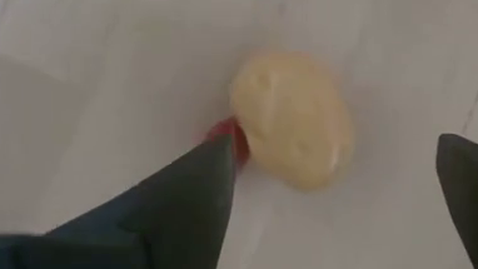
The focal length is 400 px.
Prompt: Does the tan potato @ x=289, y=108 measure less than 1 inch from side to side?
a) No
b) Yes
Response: a

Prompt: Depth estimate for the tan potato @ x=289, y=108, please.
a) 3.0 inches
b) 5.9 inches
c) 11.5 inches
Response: b

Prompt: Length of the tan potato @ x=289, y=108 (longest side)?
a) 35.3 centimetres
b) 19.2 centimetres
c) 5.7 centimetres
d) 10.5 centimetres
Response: c

